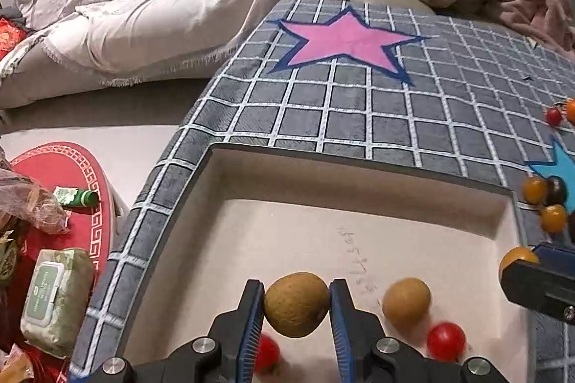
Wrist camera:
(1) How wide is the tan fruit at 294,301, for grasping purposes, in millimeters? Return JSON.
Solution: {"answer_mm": 26}
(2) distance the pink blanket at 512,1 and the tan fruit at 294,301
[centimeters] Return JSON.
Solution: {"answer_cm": 101.7}
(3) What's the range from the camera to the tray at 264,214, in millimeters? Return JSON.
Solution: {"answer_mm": 199}
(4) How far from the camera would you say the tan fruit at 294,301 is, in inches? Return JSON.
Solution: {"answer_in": 4.2}
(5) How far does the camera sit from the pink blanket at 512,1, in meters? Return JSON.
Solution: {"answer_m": 0.553}
